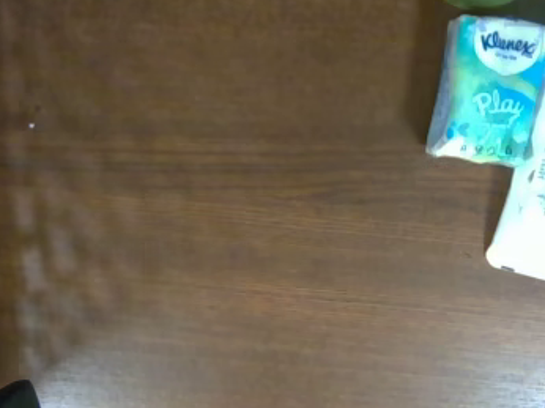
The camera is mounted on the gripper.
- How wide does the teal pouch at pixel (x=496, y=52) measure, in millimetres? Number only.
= 49
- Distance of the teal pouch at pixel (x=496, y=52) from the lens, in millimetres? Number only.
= 261
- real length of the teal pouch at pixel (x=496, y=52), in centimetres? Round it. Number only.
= 7
